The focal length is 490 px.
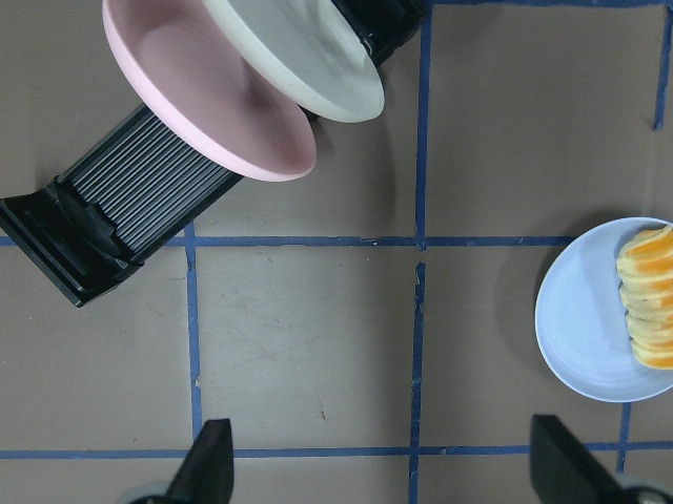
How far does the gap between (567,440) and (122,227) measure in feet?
1.503

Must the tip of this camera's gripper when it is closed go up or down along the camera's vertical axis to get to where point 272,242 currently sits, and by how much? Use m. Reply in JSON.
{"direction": "up", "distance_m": 0.070}

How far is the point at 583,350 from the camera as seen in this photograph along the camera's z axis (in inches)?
21.08

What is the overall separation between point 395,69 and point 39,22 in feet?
1.136

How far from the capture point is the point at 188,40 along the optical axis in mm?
414

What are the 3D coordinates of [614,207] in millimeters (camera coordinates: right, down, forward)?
(291, -49, 515)

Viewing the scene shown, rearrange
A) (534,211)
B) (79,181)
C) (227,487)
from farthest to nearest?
(534,211) > (79,181) > (227,487)

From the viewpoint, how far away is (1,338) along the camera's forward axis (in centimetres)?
51.2

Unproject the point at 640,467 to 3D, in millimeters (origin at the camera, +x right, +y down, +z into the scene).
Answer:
(352, 250, 566)

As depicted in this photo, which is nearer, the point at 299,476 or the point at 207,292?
the point at 207,292

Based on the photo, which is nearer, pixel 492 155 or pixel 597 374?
pixel 492 155

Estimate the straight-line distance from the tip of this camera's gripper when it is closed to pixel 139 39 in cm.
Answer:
32.2

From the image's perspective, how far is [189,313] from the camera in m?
0.515

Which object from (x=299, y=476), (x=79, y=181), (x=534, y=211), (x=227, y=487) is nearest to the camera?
(x=227, y=487)

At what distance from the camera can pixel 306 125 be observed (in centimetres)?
45.4

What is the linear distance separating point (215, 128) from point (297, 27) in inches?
5.97

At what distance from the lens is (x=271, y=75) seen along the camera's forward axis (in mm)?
313

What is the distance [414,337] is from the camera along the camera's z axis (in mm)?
529

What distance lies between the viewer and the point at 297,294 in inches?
20.34

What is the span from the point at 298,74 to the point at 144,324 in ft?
1.070

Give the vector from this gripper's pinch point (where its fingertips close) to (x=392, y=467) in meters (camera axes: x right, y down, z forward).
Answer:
(0.048, 0.185, 0.392)

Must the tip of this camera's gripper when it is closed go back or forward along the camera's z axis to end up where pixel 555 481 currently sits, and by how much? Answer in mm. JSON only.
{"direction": "back", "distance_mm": 32}

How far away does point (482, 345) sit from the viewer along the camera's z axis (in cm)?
53.4

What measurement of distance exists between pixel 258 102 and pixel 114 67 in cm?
15.0

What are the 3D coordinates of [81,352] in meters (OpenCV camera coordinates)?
(-0.274, 0.105, 0.518)

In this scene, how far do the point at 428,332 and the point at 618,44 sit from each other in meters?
0.351
